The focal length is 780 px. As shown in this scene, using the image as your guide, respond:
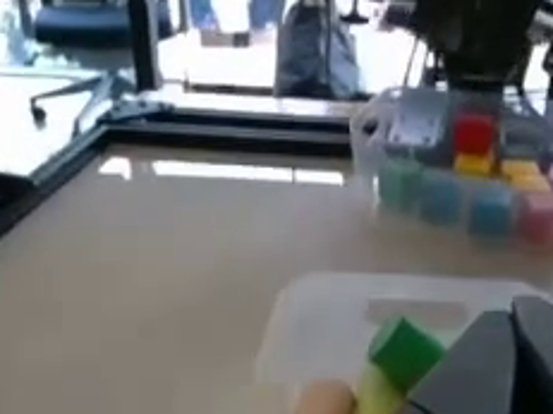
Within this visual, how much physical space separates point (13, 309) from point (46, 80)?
3.20 metres

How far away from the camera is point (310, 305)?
1.373 ft

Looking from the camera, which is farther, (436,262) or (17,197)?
(17,197)

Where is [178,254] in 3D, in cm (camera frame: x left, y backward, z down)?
(7.0, -60.4, 3.6)

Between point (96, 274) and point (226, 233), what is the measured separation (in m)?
0.10

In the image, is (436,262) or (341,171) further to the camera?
(341,171)

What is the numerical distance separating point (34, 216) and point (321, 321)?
336 mm

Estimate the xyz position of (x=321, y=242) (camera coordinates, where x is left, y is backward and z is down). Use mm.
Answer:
(-37, -607, 28)

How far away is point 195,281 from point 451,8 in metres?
0.26

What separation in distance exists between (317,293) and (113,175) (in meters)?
0.37

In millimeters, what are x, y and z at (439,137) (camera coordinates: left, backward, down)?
(-153, -714, -65)

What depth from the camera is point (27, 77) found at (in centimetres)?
360.4

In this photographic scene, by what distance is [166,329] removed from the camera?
1.700ft

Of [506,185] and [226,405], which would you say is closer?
[226,405]

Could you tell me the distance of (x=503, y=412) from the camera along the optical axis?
0.07 m

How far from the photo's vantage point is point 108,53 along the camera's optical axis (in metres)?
3.16

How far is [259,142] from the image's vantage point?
79.4 cm

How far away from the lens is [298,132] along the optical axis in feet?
2.62

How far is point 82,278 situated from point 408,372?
27.9cm

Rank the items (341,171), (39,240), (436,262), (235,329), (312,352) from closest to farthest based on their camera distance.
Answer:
(312,352) < (235,329) < (436,262) < (39,240) < (341,171)

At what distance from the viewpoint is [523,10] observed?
46.9 centimetres

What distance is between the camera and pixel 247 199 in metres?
0.68

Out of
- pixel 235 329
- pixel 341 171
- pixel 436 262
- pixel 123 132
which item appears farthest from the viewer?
pixel 123 132
